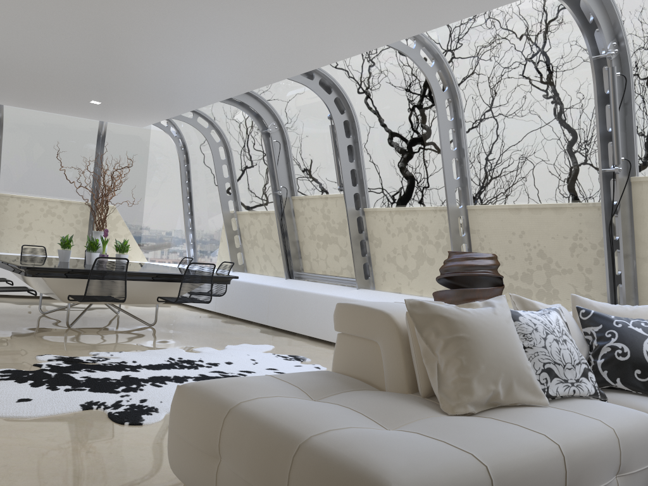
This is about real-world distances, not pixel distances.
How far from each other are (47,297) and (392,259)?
254 inches

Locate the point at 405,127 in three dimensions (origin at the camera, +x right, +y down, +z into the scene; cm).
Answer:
(92, -129, 627)

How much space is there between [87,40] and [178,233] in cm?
591

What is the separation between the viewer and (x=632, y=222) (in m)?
4.61

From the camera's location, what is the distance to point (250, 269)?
9417 millimetres

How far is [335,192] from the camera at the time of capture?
743 cm

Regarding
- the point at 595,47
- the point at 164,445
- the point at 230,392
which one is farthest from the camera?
the point at 595,47

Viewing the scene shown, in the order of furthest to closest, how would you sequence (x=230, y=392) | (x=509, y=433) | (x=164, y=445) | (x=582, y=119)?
(x=582, y=119), (x=164, y=445), (x=230, y=392), (x=509, y=433)

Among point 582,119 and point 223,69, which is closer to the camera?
point 582,119

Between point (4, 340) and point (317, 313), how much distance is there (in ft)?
11.4

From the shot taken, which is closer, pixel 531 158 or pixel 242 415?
pixel 242 415

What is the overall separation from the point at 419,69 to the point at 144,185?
6295 millimetres

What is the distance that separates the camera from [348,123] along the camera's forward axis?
6.91m

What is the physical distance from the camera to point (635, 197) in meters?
4.51

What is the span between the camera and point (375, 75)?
6160 mm

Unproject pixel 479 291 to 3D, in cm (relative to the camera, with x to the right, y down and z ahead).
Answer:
(128, 40, 462)

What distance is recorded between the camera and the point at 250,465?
2.00 m

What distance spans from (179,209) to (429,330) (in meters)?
8.82

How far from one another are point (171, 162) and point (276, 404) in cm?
884

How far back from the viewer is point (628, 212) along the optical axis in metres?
4.57

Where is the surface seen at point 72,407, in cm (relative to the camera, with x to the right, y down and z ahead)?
(-159, 104, 354)

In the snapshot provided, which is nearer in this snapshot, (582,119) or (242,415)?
(242,415)

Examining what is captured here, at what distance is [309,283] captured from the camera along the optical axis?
7.76m
